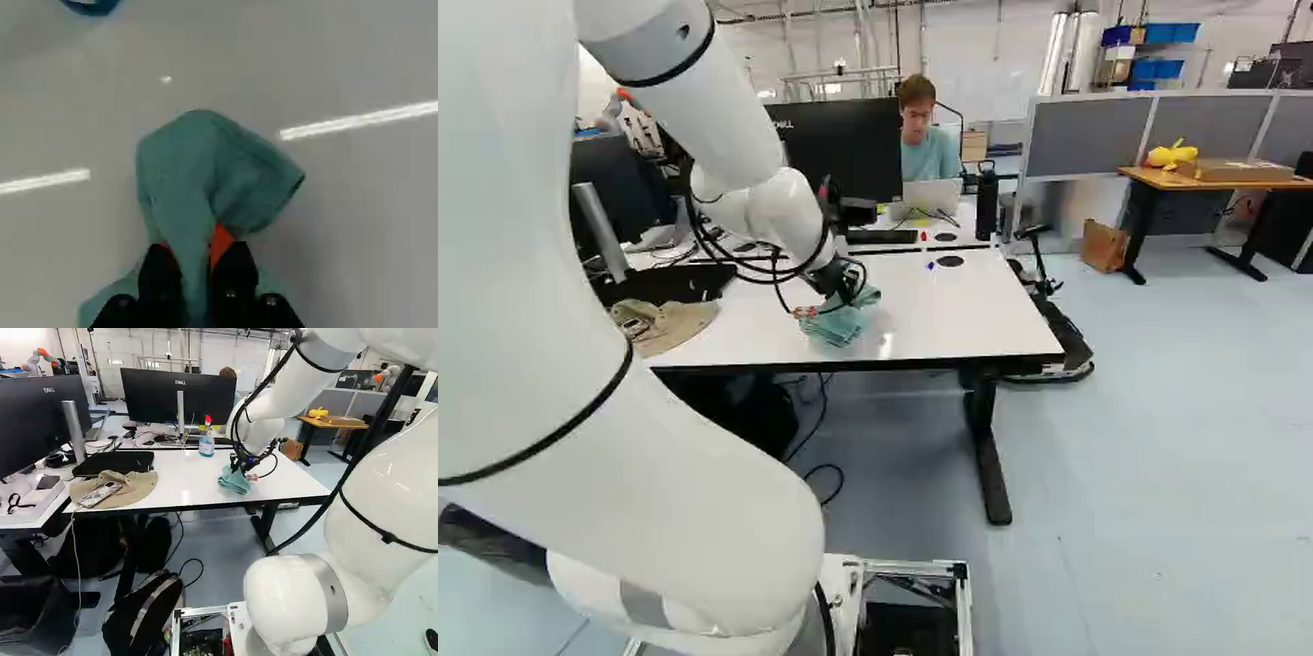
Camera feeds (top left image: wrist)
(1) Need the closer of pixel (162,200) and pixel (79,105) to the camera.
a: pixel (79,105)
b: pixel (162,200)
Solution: b
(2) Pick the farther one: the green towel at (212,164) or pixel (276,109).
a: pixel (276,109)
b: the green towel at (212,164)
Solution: a
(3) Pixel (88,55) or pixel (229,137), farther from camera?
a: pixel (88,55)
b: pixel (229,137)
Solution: a
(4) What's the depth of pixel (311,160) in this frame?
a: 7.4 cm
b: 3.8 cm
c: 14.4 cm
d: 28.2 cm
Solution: d
